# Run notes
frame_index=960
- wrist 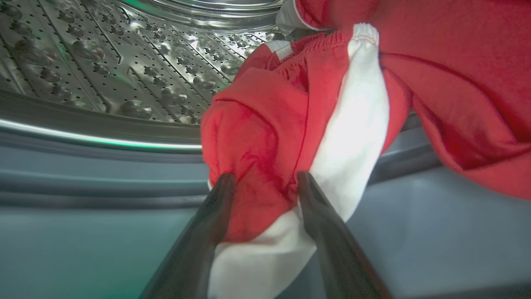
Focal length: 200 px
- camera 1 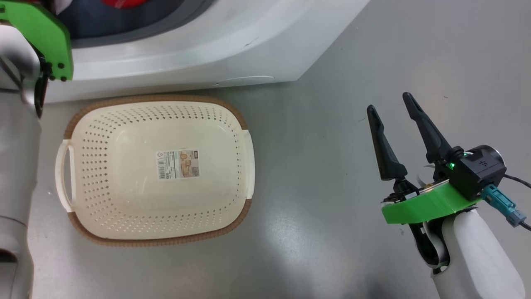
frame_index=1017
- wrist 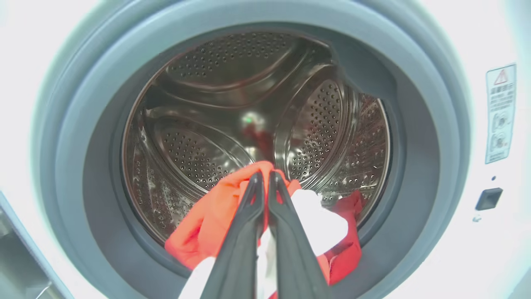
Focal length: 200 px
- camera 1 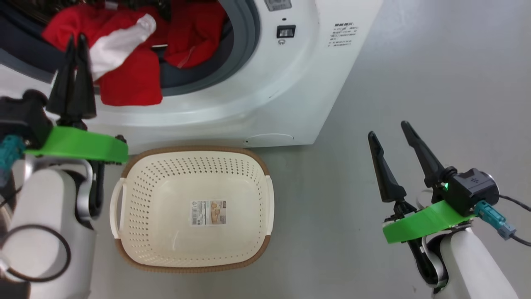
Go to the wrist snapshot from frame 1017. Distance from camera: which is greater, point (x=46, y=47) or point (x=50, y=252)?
point (x=50, y=252)
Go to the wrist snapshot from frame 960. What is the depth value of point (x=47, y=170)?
Close to 0.101 meters.
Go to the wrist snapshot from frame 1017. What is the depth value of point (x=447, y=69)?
It's 0.112 meters away.
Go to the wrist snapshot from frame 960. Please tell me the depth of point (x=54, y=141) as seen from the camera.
I'd say 0.109 meters.
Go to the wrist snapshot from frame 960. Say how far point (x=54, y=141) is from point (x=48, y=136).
Estimated: 0.004 meters.
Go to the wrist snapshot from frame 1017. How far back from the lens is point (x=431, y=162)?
Maybe 0.153 meters.
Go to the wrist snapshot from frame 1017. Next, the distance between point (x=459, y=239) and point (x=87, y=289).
They're about 0.343 meters apart.
